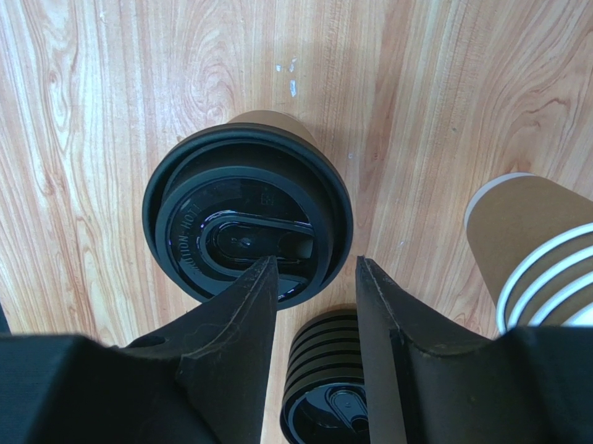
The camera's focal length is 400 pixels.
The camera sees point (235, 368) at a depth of 80 mm.
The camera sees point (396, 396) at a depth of 70 mm.
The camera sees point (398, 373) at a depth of 68 mm.
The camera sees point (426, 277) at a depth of 292 mm.
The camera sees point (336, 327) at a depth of 279 mm.
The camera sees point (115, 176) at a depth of 262 mm.
